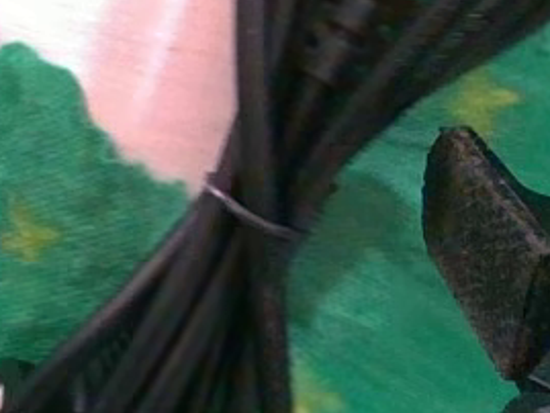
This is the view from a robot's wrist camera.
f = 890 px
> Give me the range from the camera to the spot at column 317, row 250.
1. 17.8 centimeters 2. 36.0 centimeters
1
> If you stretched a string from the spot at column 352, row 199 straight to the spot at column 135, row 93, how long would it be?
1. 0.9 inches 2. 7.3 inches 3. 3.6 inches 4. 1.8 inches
4
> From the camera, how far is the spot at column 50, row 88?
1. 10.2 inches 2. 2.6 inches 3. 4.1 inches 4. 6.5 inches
4
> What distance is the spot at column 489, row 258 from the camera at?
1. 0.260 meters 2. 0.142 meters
2
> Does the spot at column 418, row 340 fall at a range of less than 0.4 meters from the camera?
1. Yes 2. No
1
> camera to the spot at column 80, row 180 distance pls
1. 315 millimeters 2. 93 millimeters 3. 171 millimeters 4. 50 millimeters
3
